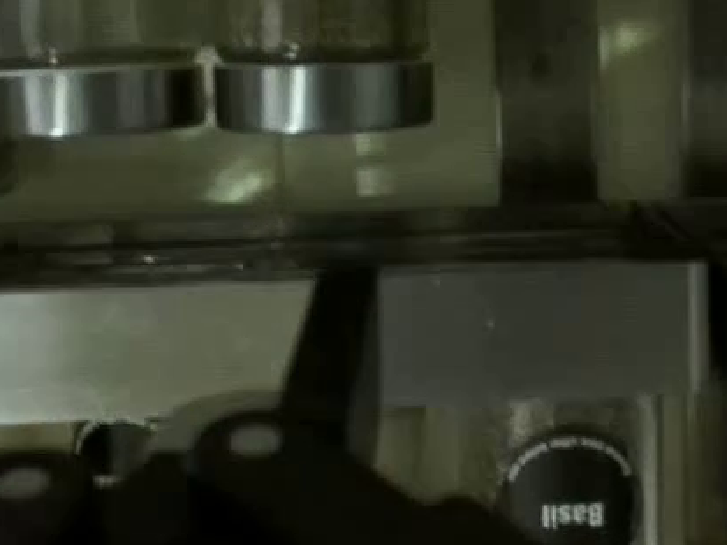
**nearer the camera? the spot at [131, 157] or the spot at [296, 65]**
The spot at [296, 65].

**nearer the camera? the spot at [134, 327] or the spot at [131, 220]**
The spot at [134, 327].

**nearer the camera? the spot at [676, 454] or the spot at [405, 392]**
The spot at [405, 392].

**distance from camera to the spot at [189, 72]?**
27.6 cm.

